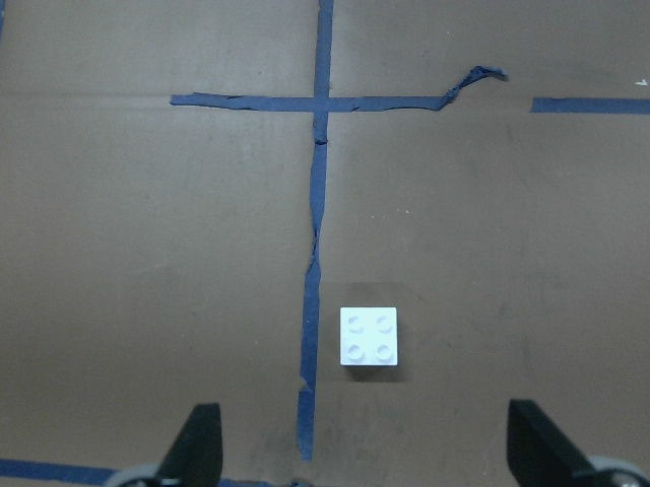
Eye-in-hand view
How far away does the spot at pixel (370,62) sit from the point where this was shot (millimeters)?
314
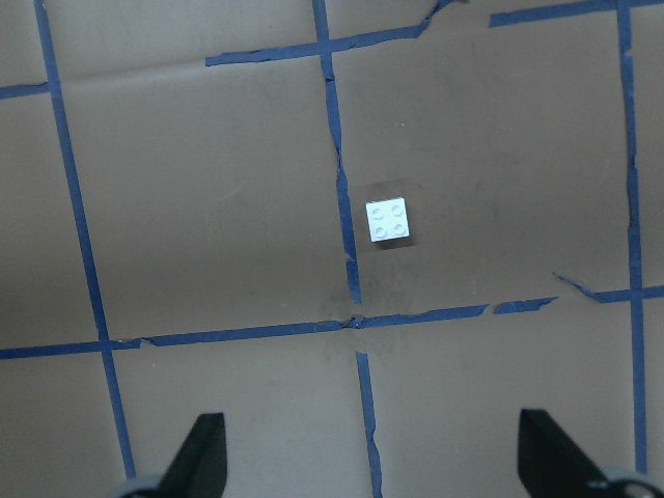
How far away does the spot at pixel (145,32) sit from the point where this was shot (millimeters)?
409
